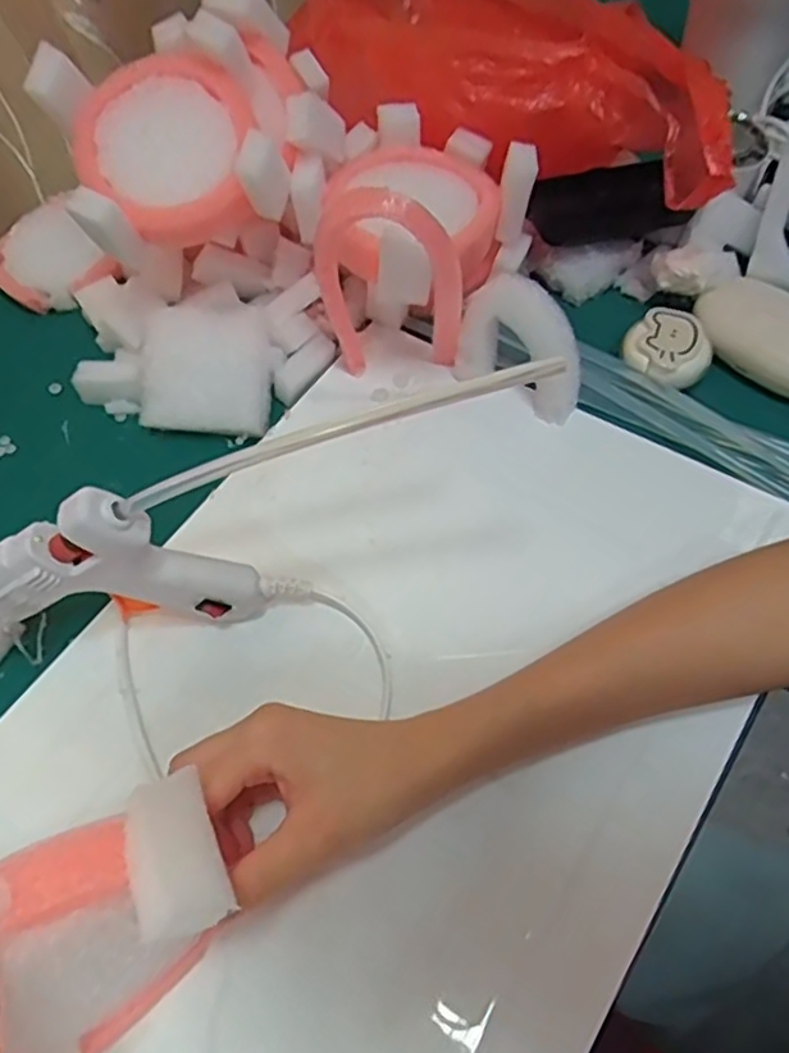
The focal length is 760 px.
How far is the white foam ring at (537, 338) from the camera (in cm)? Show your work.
Edge pixels: (537, 284), (538, 416)
Physical size ≈ 7.6 cm
Size in the image = √((538 − 537)² + (416 − 284)²) = 132 px
Distance from the camera = focal length × physical size / size in the image = 760 × 7.6 / 132 = 43.8 cm
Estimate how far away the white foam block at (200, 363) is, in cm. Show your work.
Edge pixels: (209, 289), (209, 433)
Physical size ≈ 8.6 cm
Size in the image = 433 − 289 = 144 px
Distance from the camera = focal length × physical size / size in the image = 760 × 8.6 / 144 = 45.4 cm
